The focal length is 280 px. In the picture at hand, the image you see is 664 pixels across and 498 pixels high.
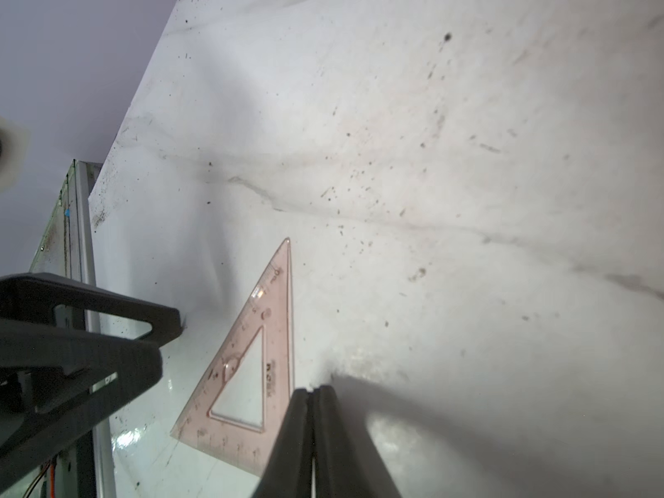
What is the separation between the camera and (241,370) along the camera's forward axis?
0.412ft

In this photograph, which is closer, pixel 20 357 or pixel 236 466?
pixel 20 357

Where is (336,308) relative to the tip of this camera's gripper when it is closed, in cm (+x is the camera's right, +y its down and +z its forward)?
(0.8, -2.9, 0.8)

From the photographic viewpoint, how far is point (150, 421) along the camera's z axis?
161 mm

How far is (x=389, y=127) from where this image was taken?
0.102m

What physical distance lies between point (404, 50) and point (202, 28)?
0.618 feet

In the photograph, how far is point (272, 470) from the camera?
6.1 centimetres

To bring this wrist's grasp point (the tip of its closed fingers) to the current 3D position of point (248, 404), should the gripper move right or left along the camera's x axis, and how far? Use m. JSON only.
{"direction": "left", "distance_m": 0.030}

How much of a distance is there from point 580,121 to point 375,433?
97mm

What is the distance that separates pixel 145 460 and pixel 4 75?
0.408 meters

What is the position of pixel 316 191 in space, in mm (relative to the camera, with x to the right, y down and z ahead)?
(-7, -23, 117)

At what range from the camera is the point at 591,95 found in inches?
2.88

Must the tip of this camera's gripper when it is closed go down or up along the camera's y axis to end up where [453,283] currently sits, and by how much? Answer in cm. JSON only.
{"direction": "up", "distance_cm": 4.0}

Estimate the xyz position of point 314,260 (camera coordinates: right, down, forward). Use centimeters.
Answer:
(-0.8, 0.4, 11.2)

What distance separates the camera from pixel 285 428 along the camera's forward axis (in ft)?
0.243

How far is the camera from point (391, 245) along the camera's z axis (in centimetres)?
9.5

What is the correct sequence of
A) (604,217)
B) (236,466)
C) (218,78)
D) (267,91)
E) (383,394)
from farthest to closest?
(218,78)
(267,91)
(236,466)
(383,394)
(604,217)

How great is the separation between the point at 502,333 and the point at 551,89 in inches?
2.40

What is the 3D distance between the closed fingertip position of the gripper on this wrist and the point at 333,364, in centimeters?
1.4

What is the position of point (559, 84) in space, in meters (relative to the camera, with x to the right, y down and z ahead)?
(0.059, -0.040, 0.077)

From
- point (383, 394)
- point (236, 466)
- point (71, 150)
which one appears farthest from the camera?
point (71, 150)

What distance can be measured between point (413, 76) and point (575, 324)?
0.084 meters

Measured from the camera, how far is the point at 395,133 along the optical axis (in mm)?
101

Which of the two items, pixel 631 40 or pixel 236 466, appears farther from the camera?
pixel 236 466

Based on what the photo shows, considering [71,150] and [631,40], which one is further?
[71,150]

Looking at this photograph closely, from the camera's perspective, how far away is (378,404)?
0.090 m

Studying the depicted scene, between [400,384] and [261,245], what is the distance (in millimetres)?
80
